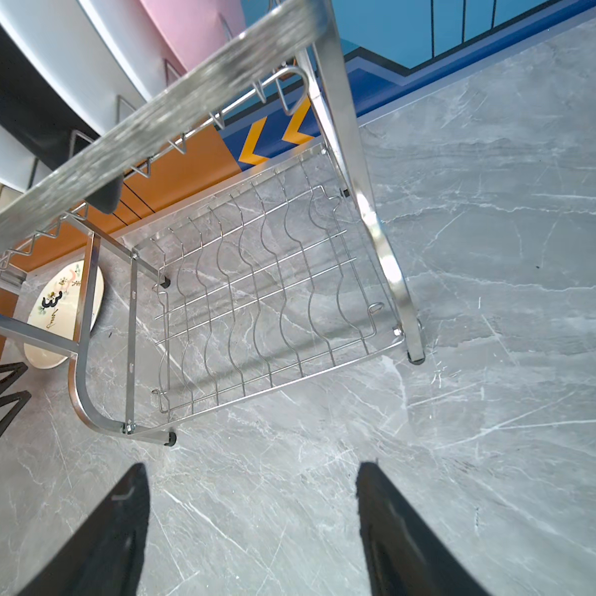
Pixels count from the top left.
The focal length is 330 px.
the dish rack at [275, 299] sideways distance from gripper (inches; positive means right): 1.4
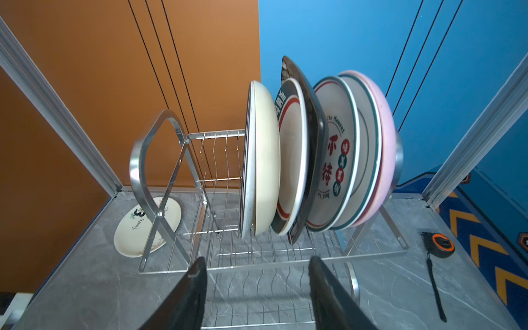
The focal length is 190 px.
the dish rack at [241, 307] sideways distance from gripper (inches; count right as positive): -1.4
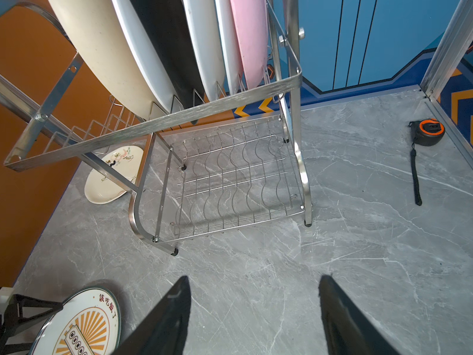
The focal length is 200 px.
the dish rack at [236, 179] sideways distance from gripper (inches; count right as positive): -1.7
